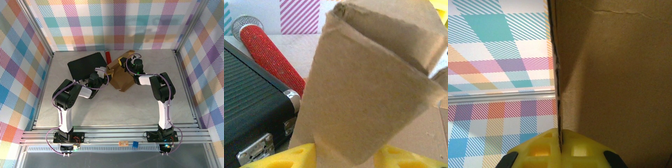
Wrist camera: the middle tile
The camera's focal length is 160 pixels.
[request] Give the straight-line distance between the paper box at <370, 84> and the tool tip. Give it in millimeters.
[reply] Close to 53 millimeters.
